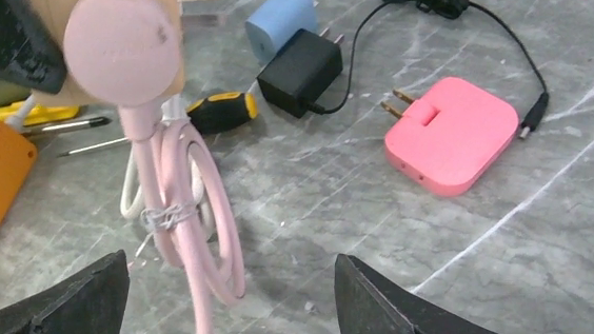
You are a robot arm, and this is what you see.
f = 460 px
If the pink adapter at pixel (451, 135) stays put and the plug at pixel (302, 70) is nudged sideways toward it, is the plug nudged right or left?
=> right
Which way do you tap the pink adapter, right or left in this view, to open the gap between it and the plug?
=> right
